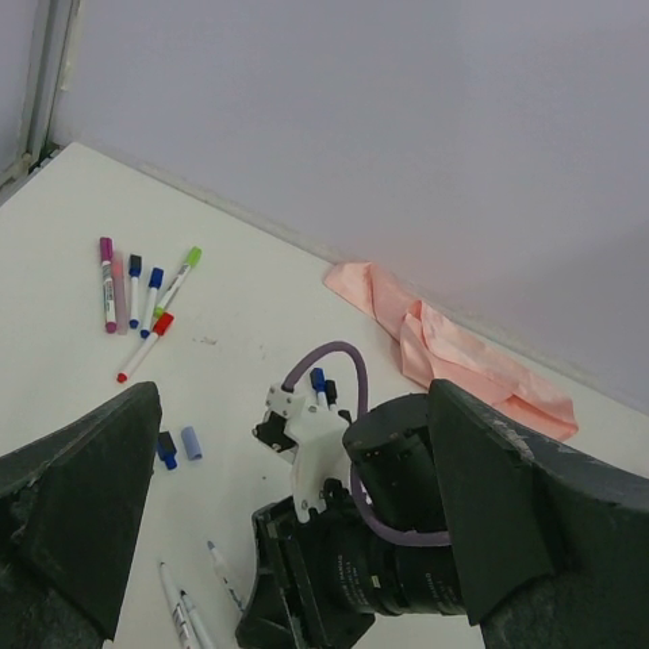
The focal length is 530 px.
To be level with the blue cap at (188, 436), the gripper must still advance 0.150 m.
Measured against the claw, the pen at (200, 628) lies left.
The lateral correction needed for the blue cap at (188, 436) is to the left.
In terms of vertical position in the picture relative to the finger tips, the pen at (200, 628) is further down.
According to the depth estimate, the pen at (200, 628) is 0.377 m from the camera.
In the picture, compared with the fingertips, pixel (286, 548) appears lower.
